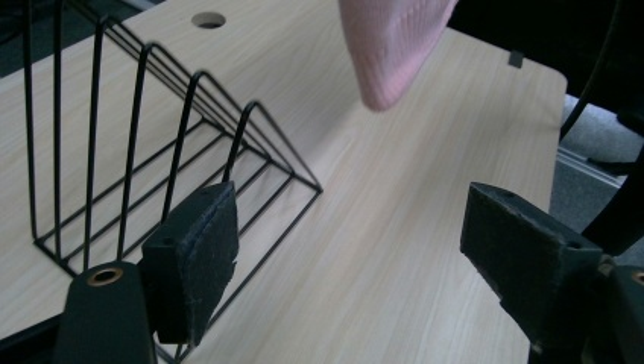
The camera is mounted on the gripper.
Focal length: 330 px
The distance between the lens and pixel column 476, row 114 is seventeen inches.
The distance between the lens and pixel column 400, row 337 is ten inches.
The distance between the lens and pixel column 480, row 310 is eleven inches.
The distance between the lens and pixel column 220, row 331 is ten inches.
The distance between the lens and pixel column 435, row 70 is nineteen inches.
